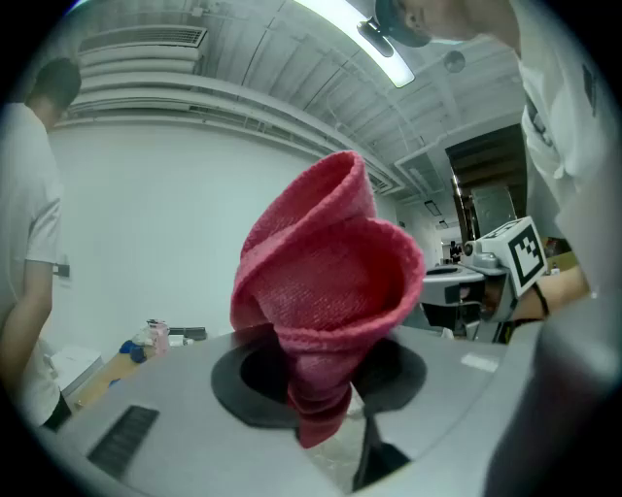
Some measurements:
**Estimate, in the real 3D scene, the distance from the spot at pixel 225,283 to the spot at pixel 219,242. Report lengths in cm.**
36.1 centimeters

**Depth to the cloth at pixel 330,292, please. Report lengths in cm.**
7.1 centimeters

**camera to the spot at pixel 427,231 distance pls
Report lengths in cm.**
430.4 centimeters

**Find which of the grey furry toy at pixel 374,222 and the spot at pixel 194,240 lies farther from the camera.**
The camera can't see the grey furry toy from here.

